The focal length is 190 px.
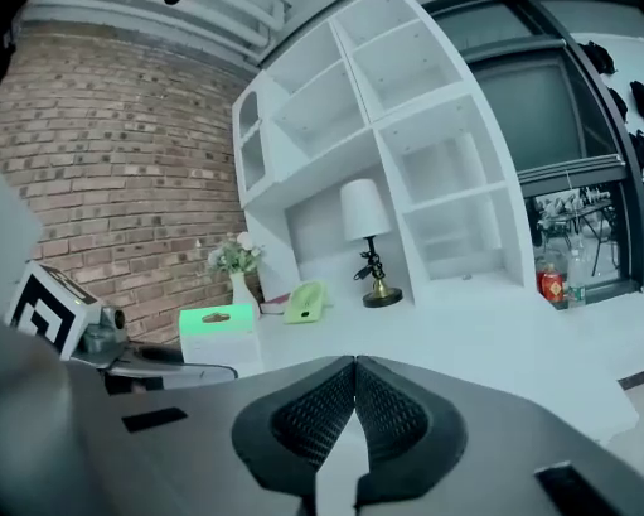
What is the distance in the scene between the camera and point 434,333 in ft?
0.94

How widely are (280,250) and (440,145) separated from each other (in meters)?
0.90

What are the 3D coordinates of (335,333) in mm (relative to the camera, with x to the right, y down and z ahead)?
(30, 179, 433)

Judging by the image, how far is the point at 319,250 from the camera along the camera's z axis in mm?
1062

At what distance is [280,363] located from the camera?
347 millimetres

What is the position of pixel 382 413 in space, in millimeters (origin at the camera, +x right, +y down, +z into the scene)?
(26, 72, 70)

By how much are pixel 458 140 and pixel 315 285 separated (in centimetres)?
74.1

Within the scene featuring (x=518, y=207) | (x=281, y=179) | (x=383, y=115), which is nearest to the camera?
(x=518, y=207)

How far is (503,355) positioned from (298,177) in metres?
0.79

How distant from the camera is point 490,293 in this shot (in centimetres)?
32.8

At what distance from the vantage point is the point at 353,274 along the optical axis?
3.091ft

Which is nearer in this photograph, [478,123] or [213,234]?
[478,123]

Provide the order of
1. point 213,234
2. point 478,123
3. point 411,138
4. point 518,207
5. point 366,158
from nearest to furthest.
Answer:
point 518,207
point 478,123
point 411,138
point 366,158
point 213,234

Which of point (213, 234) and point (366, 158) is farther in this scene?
point (213, 234)

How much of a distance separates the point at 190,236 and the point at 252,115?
0.67 m

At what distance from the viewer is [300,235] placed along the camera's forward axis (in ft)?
3.72

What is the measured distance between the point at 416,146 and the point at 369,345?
63.9 centimetres

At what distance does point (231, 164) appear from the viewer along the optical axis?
105.4 centimetres

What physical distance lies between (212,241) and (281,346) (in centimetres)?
72.0

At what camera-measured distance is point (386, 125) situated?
43.9 cm

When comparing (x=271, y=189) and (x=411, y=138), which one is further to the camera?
(x=271, y=189)

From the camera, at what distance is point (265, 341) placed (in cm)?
49.8

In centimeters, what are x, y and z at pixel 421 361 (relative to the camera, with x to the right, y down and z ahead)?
(13.8, 14.8, 22.6)
